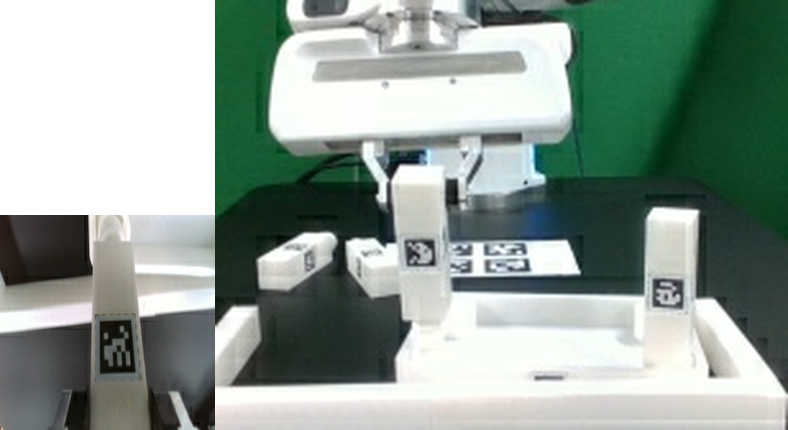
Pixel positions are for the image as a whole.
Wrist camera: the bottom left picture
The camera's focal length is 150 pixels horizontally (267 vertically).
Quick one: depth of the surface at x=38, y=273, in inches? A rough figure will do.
Approx. 8 inches.

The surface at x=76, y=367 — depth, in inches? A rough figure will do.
Approx. 12 inches.

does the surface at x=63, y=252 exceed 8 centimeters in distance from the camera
Yep.

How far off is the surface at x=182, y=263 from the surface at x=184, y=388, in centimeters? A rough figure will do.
Approx. 21 centimeters.

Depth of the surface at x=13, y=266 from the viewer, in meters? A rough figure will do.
Approx. 0.20 meters.

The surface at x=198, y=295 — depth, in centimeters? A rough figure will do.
Approx. 19 centimeters.

